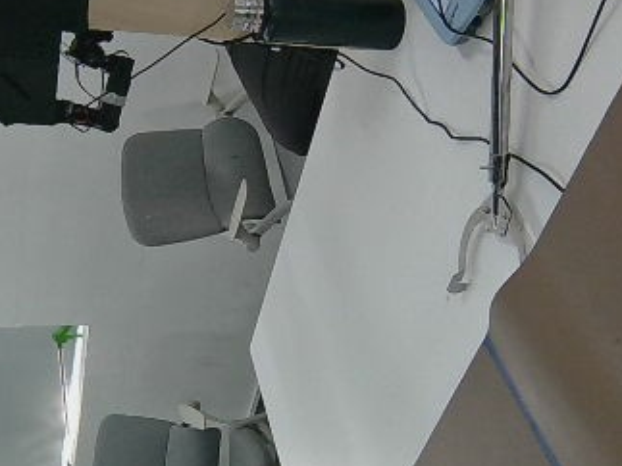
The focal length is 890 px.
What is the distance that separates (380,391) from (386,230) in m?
0.218

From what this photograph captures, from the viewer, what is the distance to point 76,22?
114.1cm

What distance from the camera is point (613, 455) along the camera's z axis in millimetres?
633

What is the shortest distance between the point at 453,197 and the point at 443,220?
0.107 ft

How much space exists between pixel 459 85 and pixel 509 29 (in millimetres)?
155

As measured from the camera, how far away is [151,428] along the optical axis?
3000 millimetres

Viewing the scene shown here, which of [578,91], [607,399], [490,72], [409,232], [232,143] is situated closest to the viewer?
[607,399]

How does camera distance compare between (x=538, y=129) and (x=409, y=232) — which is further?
(x=409, y=232)

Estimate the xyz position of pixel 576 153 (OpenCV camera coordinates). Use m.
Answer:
(0.242, -0.073, 0.841)

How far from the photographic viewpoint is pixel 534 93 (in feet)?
2.972

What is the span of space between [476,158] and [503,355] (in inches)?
12.17

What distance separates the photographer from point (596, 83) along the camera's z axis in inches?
32.27

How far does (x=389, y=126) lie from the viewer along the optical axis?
1204 millimetres

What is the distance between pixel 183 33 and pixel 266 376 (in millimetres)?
707

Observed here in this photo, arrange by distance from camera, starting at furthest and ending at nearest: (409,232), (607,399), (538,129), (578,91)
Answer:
(409,232) > (538,129) > (578,91) > (607,399)

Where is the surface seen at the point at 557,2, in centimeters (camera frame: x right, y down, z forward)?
(23.3, -21.9, 87.4)

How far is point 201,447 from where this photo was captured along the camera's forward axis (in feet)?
9.631

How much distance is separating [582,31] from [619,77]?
2.82 inches

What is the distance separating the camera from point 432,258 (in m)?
1.088

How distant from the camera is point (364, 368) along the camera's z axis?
125.7cm

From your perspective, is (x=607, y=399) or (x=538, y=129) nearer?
(x=607, y=399)

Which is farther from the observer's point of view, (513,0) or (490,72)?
(490,72)

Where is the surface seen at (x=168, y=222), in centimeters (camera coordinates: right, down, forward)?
(-39.0, -2.9, 241.3)
